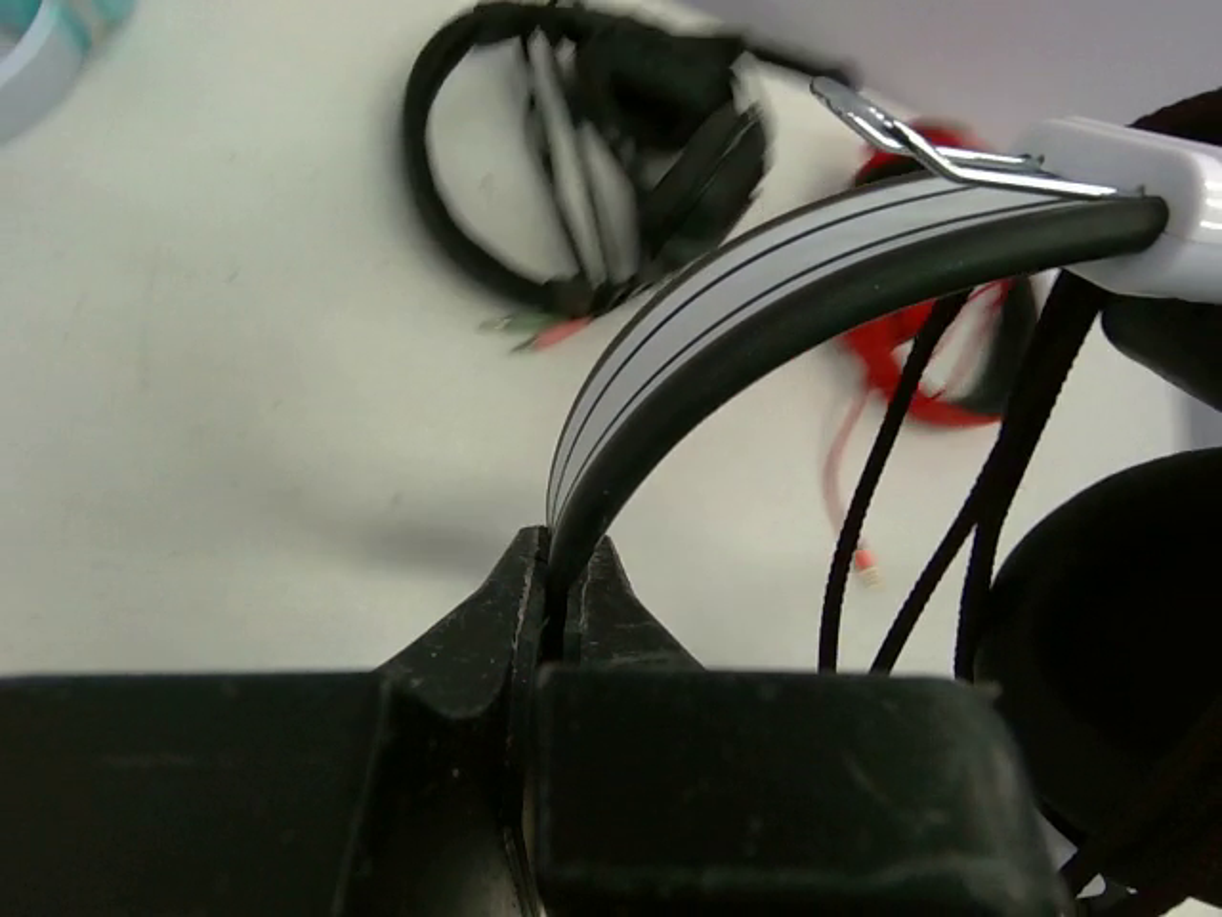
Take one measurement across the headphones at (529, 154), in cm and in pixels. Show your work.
Actual size ~ 17.3 cm
Edges: (404, 133), (752, 194)
Size in pixels = sqrt((752 - 404)**2 + (194 - 133)**2) = 353 px
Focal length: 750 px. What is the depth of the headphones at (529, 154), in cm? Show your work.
Depth = focal length * actual size / size in pixels = 750 * 17.3 / 353 = 36.8 cm
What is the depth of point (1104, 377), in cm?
55.4
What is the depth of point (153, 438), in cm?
31.6
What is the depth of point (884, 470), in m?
0.460
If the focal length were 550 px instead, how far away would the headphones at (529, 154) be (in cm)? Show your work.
Depth = focal length * actual size / size in pixels = 550 * 17.3 / 353 = 27.0 cm
